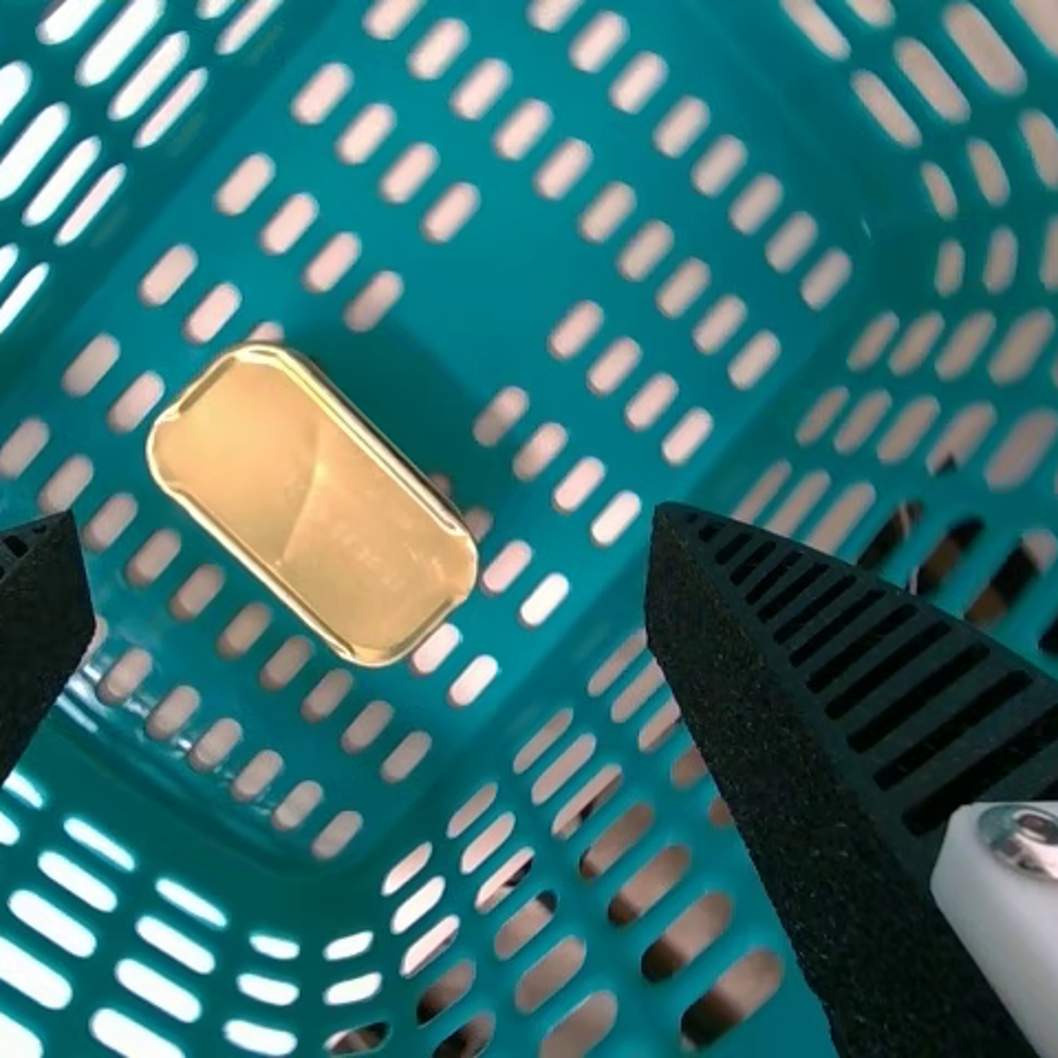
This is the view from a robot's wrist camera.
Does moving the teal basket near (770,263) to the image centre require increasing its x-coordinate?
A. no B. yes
A
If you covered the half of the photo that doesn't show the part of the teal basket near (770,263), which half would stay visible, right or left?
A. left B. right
B
